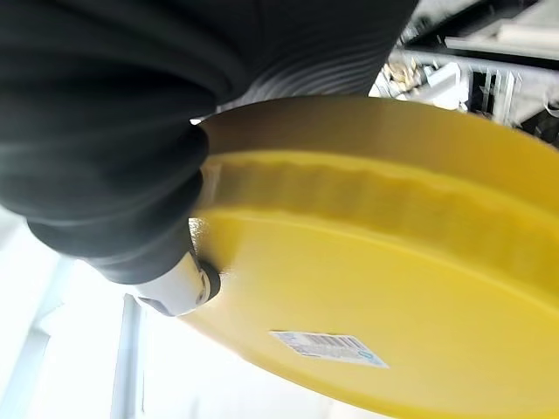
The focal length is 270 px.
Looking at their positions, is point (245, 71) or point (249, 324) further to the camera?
point (249, 324)

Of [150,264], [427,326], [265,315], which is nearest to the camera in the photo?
[150,264]

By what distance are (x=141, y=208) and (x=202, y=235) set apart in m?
0.05

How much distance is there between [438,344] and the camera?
11.6 cm

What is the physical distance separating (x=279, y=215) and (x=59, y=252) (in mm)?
57

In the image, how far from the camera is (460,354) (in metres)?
0.12

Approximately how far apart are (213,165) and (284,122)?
2.3cm

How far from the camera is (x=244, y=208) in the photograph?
0.237ft

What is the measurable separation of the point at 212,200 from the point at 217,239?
0.04 meters

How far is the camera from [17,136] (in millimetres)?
46

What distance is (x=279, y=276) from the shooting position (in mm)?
118

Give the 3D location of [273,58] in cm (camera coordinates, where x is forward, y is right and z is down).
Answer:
(10.6, 0.3, -6.3)

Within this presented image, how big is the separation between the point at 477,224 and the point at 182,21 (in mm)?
67

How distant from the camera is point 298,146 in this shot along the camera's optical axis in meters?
0.07

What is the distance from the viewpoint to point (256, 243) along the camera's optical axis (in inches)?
4.09

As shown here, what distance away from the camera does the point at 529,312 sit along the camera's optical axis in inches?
3.16

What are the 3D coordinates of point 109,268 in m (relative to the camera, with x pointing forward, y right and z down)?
(0.077, -0.043, 0.013)

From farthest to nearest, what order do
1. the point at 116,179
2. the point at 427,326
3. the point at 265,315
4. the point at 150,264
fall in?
the point at 265,315 > the point at 427,326 > the point at 150,264 > the point at 116,179

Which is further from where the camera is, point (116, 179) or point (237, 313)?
point (237, 313)

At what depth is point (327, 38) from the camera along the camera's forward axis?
0.354 ft

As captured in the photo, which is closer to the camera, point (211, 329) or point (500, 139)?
point (500, 139)

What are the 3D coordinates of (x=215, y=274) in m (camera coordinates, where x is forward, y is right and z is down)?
(0.131, -0.024, 0.024)

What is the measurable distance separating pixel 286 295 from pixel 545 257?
92mm
